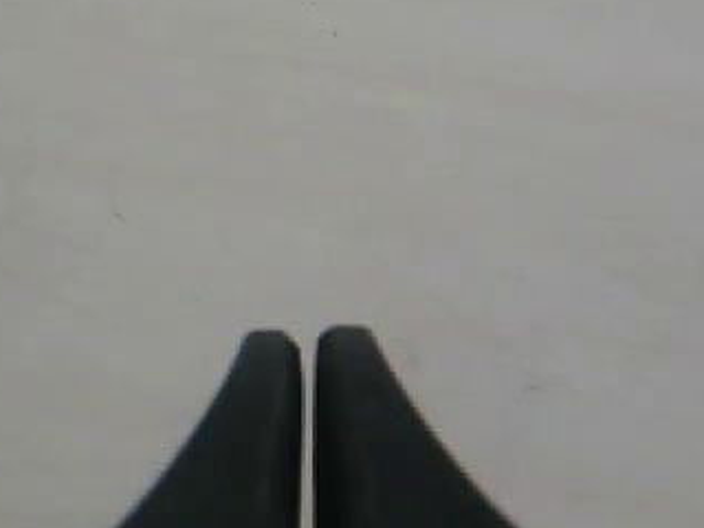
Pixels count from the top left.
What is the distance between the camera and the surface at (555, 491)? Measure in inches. The depth is 12.6 inches.
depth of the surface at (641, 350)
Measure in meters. Depth: 0.361 meters.
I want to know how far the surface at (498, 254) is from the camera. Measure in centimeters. That's 38.7 centimeters.
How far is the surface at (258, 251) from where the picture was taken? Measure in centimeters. 37.6 centimeters or so.
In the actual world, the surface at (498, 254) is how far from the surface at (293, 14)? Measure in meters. Looks like 0.174 meters.
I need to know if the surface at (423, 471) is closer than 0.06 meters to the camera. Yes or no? no
